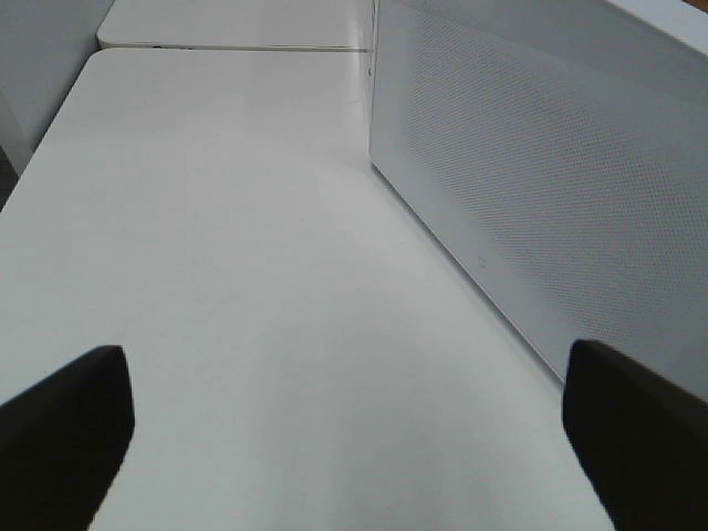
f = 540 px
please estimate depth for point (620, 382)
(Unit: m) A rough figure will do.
0.10 m.
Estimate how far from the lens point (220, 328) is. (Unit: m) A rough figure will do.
0.41 m.
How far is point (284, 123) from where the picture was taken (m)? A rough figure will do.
0.58 m.
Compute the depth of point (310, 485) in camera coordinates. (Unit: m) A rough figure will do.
0.34 m.
